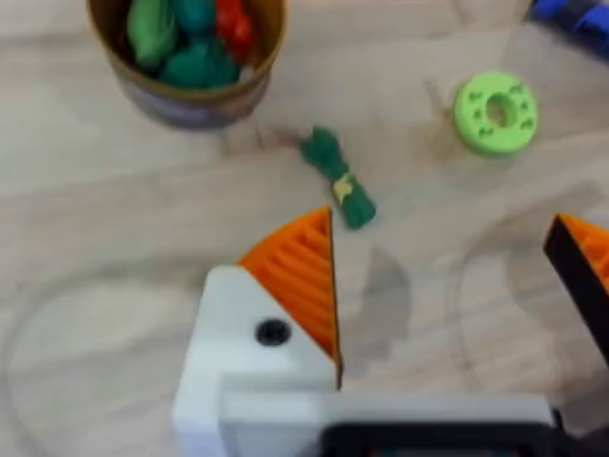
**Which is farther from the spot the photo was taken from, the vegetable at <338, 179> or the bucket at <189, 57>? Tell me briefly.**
the vegetable

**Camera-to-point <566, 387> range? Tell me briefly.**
Estimated at 0.458 m.

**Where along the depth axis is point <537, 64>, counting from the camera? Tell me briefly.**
Roughly 0.556 m from the viewpoint.

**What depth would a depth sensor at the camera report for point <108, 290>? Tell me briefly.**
Somewhere near 0.395 m.

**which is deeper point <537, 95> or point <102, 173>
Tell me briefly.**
Looks like point <537, 95>.

